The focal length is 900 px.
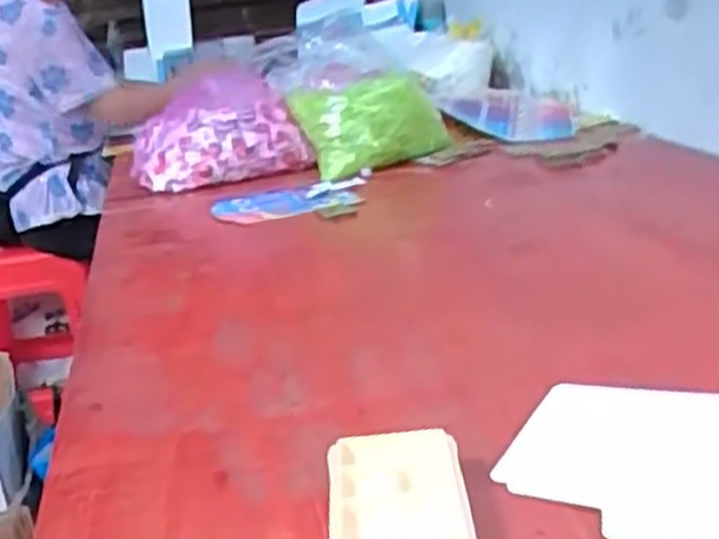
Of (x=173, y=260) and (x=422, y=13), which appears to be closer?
(x=173, y=260)

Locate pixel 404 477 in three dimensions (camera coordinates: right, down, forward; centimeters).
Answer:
(2.6, 12.0, 51.4)

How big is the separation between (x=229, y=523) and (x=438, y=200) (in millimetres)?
735

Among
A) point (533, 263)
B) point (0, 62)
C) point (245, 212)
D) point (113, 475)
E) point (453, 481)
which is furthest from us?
point (0, 62)

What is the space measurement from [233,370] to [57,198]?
132.5cm

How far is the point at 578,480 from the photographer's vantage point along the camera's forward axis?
55.4 centimetres

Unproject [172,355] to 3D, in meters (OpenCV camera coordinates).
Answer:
(-0.179, 0.082, 0.852)

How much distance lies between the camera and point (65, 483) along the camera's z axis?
2.084 ft

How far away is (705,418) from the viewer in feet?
1.901

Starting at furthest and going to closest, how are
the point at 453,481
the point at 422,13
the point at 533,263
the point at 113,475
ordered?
the point at 422,13
the point at 533,263
the point at 113,475
the point at 453,481

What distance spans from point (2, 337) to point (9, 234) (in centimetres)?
50.0

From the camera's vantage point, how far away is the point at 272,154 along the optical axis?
5.082 ft

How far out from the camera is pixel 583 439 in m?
0.591

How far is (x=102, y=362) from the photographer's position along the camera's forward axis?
0.849 meters

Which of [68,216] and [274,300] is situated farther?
[68,216]

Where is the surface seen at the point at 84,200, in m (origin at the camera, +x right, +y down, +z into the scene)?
(-0.626, -0.157, 2.029)

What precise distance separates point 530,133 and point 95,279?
914 millimetres

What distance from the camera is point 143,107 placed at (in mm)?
1825

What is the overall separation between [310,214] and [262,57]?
0.444m

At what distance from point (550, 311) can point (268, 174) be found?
0.873 meters

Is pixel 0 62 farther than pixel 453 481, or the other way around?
pixel 0 62

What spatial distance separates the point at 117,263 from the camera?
44.78 inches

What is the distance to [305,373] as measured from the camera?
29.91 inches
